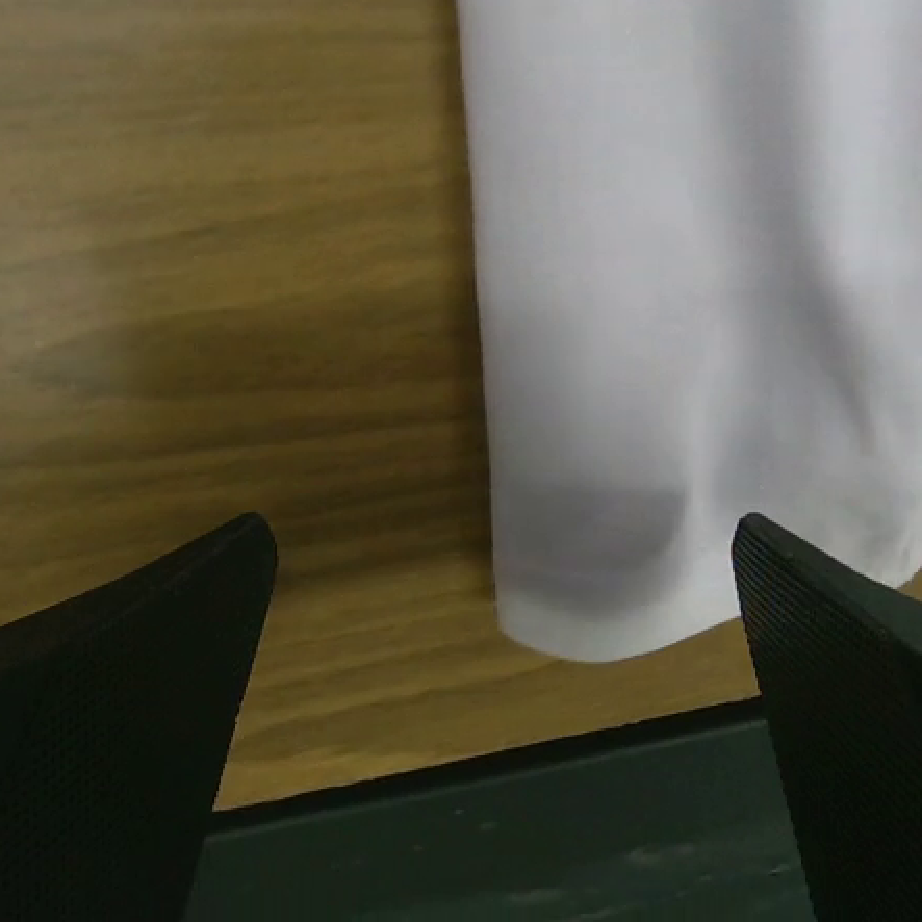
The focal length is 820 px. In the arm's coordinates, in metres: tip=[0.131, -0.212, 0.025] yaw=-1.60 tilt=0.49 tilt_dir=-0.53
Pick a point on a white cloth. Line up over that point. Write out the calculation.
White cloth: at (833, 192)
Where the gripper would land: (482, 498)
Error right in the picture: about 0.066 m
Error up in the picture: about 0.056 m
Picture right, in the arm's axes = (cos(yaw), sin(yaw)) = (cos(-1.60), sin(-1.60)) = (-0.029, -1.000)
Picture up, in the arm's axes = (-sin(yaw), cos(yaw)) = (1.000, -0.029)
Move = error right * picture right + error up * picture up = 0.066 * (-0.029, -1.000) + 0.056 * (1.000, -0.029) = (0.054, -0.068) m
New position = tip + move = (0.131, -0.212) + (0.054, -0.068) = (0.185, -0.280) m
Distance to move = sqrt(0.054^2 + (-0.068)^2) = 0.087 m
Lined up before the move (within 0.02 m)? 0.087 >= 0.02, so no
